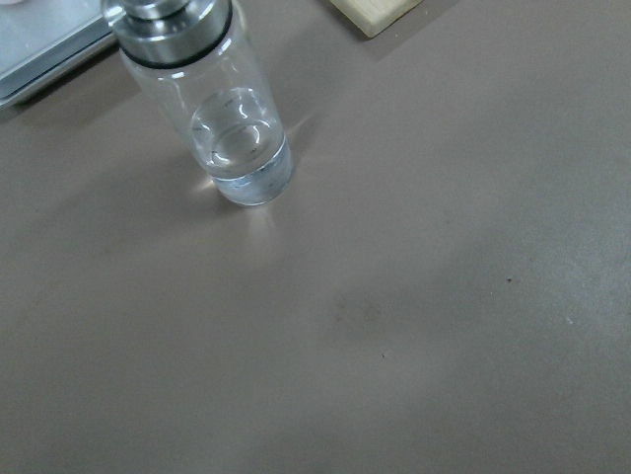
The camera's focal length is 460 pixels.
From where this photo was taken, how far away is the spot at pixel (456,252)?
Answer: That's 31 cm.
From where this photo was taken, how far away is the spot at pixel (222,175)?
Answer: That's 29 cm.
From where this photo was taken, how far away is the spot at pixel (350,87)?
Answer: That's 35 cm.
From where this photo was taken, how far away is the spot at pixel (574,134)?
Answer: That's 32 cm.
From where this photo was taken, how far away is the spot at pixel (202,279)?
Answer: That's 32 cm.
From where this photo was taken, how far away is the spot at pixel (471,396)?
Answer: That's 28 cm.
